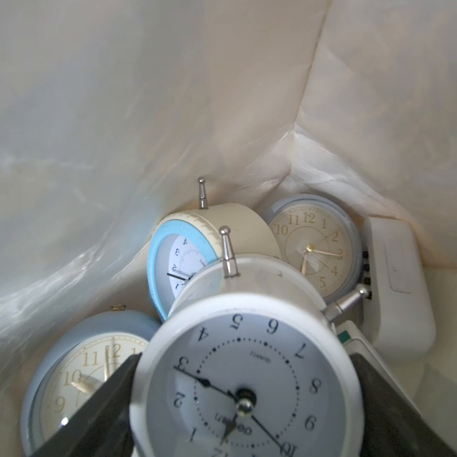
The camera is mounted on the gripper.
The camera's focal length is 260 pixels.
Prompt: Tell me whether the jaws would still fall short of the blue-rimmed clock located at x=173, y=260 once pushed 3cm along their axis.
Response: yep

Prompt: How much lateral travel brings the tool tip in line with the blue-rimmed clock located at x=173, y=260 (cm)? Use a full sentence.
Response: The lateral shift required before the jaws line up with the blue-rimmed clock located at x=173, y=260 is 4.8cm left.

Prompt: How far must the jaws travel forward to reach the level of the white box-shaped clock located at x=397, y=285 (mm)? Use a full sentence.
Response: Along the gripper's pointing direction, the white box-shaped clock located at x=397, y=285 lies ahead of the fingertips by 70mm.

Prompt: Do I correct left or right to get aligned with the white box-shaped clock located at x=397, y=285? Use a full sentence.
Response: The lateral correction needed for the white box-shaped clock located at x=397, y=285 is to the right.

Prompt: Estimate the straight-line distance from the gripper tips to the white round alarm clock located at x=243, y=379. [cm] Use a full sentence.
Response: From the fingertips, the distance to the white round alarm clock located at x=243, y=379 comes to 1.4cm.

